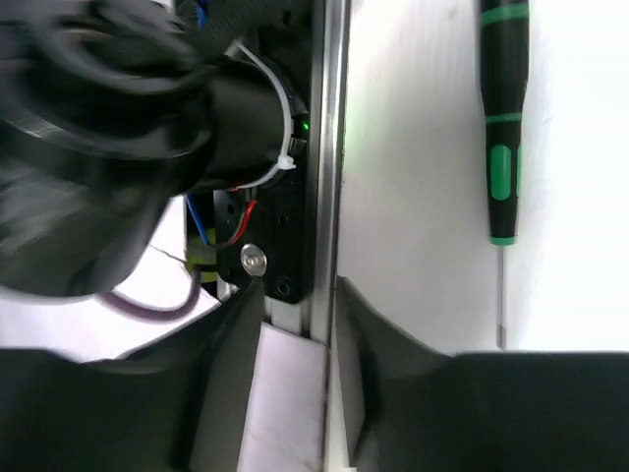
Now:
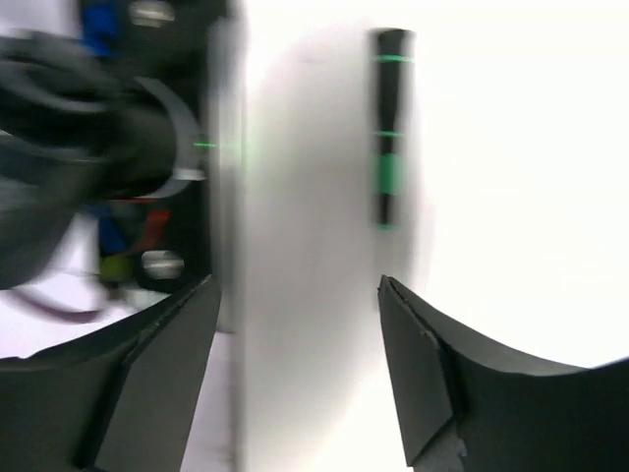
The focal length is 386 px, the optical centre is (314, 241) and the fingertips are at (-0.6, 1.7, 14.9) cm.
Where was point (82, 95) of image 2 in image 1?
[157, 70]
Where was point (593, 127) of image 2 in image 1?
out of view
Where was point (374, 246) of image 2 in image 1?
[492, 264]
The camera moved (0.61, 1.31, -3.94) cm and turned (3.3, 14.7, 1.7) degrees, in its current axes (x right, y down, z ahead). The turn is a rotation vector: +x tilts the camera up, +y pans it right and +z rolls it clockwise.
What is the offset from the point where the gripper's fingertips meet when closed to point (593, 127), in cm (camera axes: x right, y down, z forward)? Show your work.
Match in image 1: out of view, so can't triangulate
Depth ~ 17.4 cm
Right of the camera = (x - centre x) * depth / focal length = (593 - 314) * 17.4 / 386 = 12.6 cm
Down from the camera = (y - centre y) * depth / focal length = (127 - 241) * 17.4 / 386 = -5.1 cm
Offset = (right, down, depth) - fingertips = (12.6, -5.1, 17.4) - (-0.6, 1.7, 14.9) = (13.2, -6.8, 2.5) cm
Between the fingers? no
